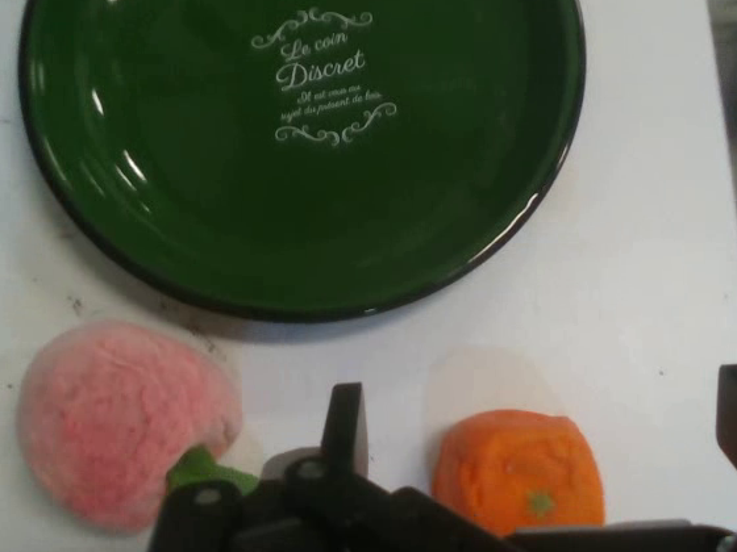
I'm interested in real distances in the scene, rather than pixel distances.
[request] how far between point x=537, y=318 and point x=427, y=229
Tell me briefly.
[reply] Estimated: 0.059 meters.
[request] Find an orange toy fruit. Give the pixel, then the depth in m. If something is missing from the image, reply "missing".
[reply] x=517, y=468, 0.265 meters
[request] Give the depth of point x=377, y=137 relative to the camera. Tell me briefly.
[reply] Depth: 0.341 meters.
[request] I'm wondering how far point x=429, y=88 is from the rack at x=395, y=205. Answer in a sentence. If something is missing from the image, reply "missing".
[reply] missing
